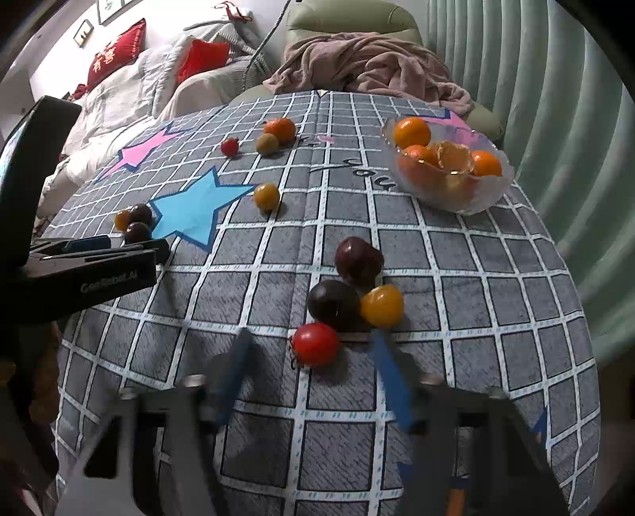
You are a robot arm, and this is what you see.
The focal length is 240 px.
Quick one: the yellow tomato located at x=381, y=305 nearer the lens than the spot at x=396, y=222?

yes

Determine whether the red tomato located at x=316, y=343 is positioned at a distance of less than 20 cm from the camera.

yes

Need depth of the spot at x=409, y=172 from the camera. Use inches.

approx. 6.5 in

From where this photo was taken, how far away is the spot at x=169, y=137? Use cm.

approx. 36.9 cm

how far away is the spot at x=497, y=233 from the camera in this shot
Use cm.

approx. 16.6 cm

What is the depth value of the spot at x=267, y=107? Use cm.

approx. 39.3 cm

